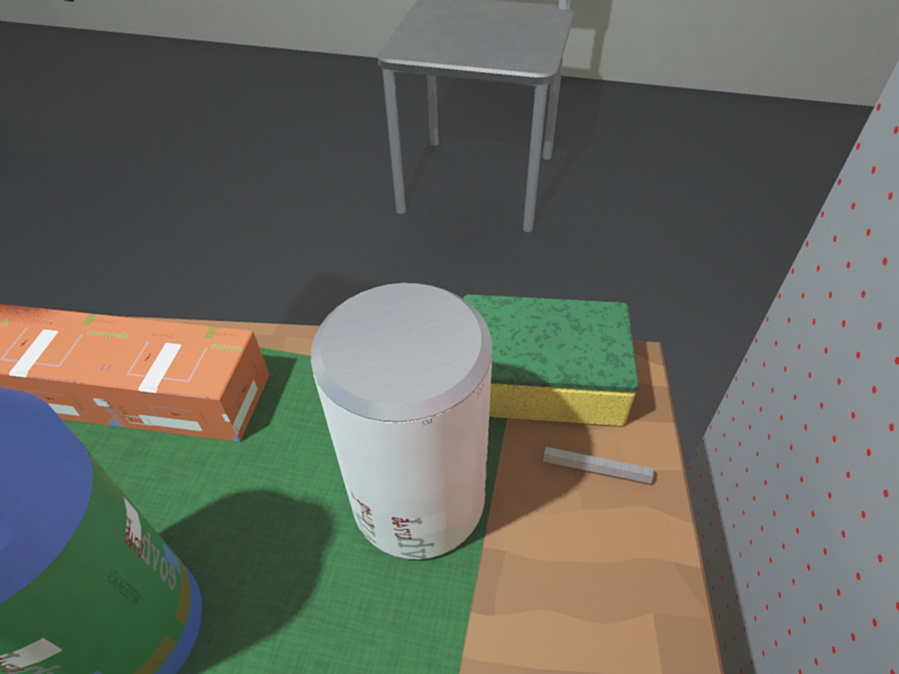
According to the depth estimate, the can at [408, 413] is 21 cm from the camera.
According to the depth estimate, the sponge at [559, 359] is 33 cm from the camera.
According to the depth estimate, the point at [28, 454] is 18 cm from the camera.
